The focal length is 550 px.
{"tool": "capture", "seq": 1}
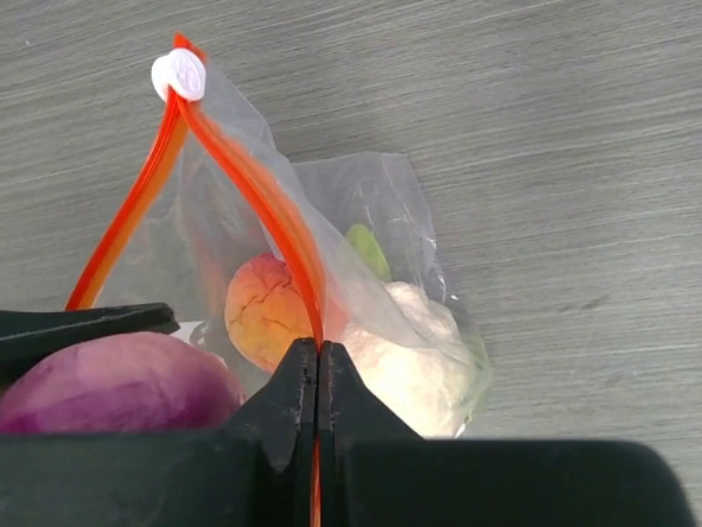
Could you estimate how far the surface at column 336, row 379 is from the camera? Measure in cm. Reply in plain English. Measured from the camera, the surface at column 336, row 379 is 11.0 centimeters away.
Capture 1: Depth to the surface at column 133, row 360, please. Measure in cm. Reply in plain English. The estimated depth of the surface at column 133, row 360 from the camera is 13.4 centimeters.
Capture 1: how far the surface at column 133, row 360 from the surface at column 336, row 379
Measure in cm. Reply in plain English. From the surface at column 133, row 360 to the surface at column 336, row 379 it is 5.7 centimeters.
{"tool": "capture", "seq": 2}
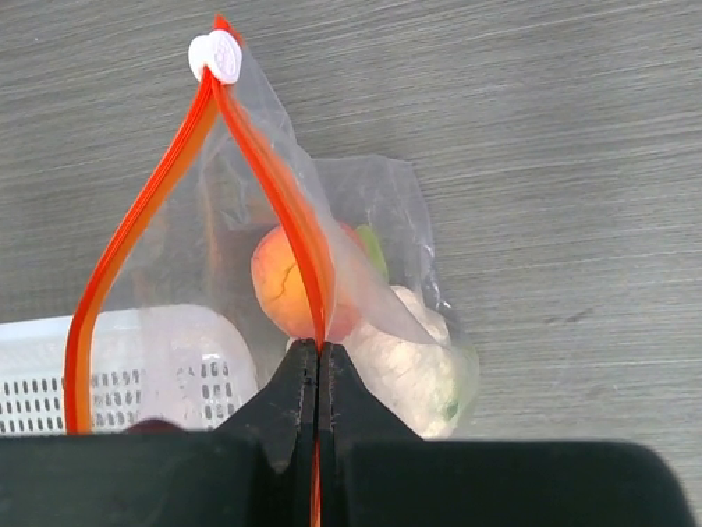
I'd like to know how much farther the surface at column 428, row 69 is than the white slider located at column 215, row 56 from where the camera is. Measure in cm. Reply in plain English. From the viewpoint, the surface at column 428, row 69 is farther than the white slider located at column 215, row 56 by approximately 20.9 centimeters.
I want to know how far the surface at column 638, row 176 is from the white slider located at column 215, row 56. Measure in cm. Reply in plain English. In the real scene, the surface at column 638, row 176 and the white slider located at column 215, row 56 are separated by 29.0 centimeters, point to point.
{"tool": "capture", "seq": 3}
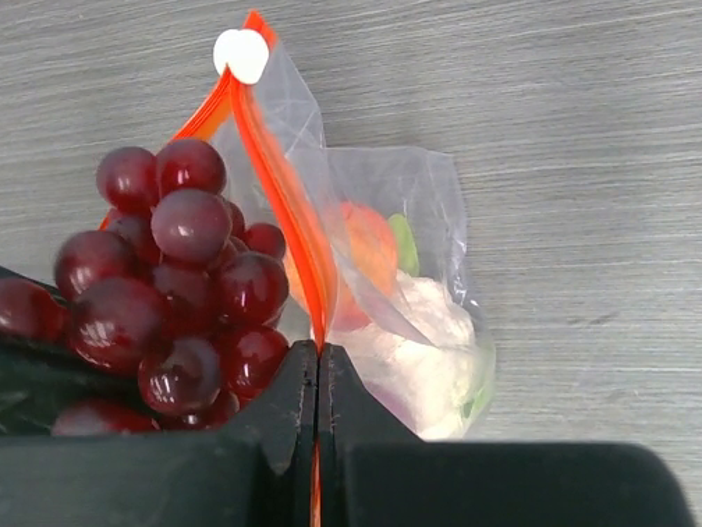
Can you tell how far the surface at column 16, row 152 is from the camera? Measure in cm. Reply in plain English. From the lens, the surface at column 16, row 152 is about 45.8 centimeters away.
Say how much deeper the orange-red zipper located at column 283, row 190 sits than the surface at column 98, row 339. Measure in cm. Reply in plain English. How much farther the orange-red zipper located at column 283, row 190 is than the surface at column 98, row 339 from the camera: 3.0 centimeters.
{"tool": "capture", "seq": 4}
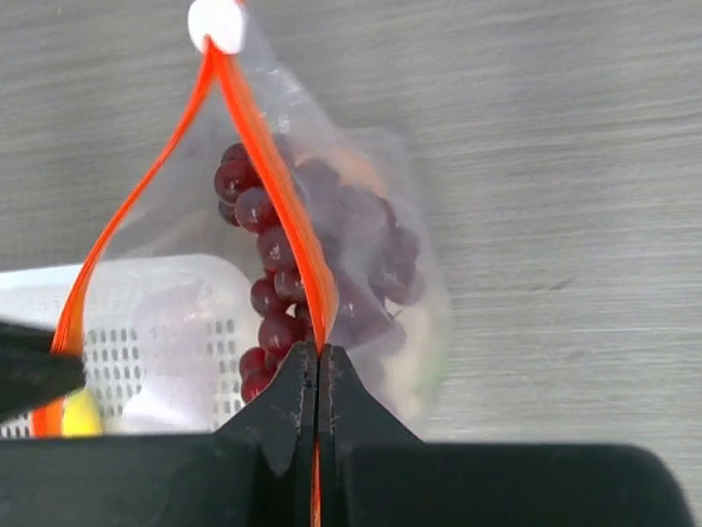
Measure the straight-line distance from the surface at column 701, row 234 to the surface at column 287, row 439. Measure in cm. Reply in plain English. Measured in 3D, the distance from the surface at column 701, row 234 to the surface at column 287, row 439 is 38.9 centimeters.
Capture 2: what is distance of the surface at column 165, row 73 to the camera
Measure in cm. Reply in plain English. The distance from the camera to the surface at column 165, row 73 is 41.4 centimeters.
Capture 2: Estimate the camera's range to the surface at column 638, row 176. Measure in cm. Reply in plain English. Measured from the camera, the surface at column 638, row 176 is 35.3 centimeters away.
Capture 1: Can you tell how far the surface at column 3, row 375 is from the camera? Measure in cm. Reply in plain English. The depth of the surface at column 3, row 375 is 14.4 centimeters.
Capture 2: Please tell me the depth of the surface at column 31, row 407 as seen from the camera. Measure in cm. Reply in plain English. The camera sees the surface at column 31, row 407 at a depth of 43.0 centimeters.
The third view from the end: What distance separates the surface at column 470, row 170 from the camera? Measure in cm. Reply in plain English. From the look of it, the surface at column 470, row 170 is 37.2 centimeters from the camera.
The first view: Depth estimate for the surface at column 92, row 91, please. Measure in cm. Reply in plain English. The depth at the surface at column 92, row 91 is 41.7 centimeters.
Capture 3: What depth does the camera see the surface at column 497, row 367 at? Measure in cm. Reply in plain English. Looking through the camera, the surface at column 497, row 367 is about 37.2 centimeters away.
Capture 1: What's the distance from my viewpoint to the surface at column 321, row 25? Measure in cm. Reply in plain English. Seen from the camera, the surface at column 321, row 25 lies at a depth of 38.1 centimeters.
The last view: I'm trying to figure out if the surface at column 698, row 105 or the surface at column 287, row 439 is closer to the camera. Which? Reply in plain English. Between the surface at column 698, row 105 and the surface at column 287, row 439, the lens is nearest to the surface at column 287, row 439.
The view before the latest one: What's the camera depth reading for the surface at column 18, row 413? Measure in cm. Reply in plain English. The depth at the surface at column 18, row 413 is 12.9 centimeters.
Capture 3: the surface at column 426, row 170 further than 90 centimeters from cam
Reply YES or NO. NO.
